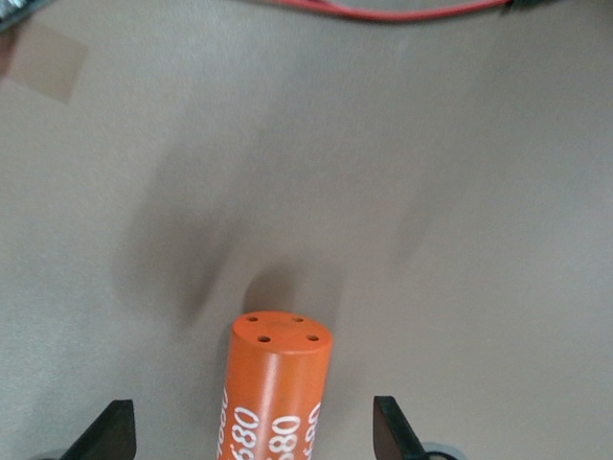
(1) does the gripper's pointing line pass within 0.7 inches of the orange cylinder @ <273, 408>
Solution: Yes.
